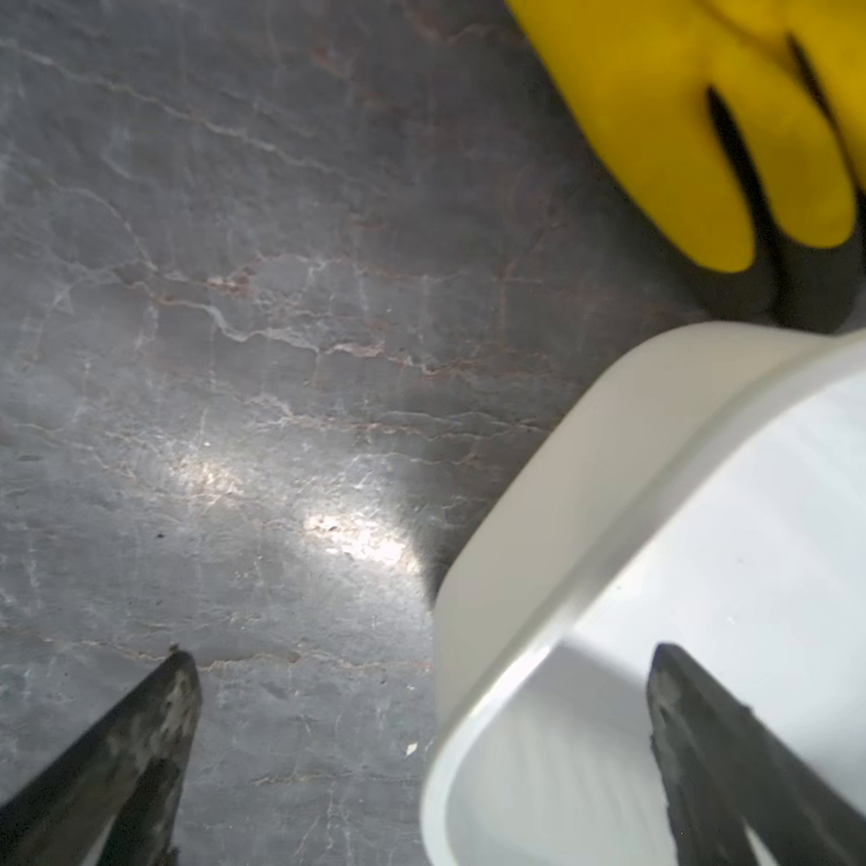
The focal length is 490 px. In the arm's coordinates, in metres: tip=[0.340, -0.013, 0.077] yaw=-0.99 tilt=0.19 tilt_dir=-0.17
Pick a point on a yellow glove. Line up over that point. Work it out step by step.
Yellow glove: at (760, 112)
Going straight down, the gripper lands at: (390, 520)
Offset right in the image ≈ 0.080 m
Offset up in the image ≈ 0.103 m
Image right, in the arm's axes = (cos(yaw), sin(yaw)) = (cos(-0.99), sin(-0.99)) = (0.549, -0.836)
Image up, in the arm's axes = (-sin(yaw), cos(yaw)) = (0.836, 0.549)
Move = offset right · image right + offset up · image up = 0.080 · (0.549, -0.836) + 0.103 · (0.836, 0.549) = (0.130, -0.010) m
New position = tip + move = (0.340, -0.013) + (0.130, -0.010) = (0.470, -0.023) m
Distance to move = √(0.130² + (-0.010)²) = 0.130 m
Lined up to begin with (within 0.02 m)? 0.130 ≥ 0.02, so no
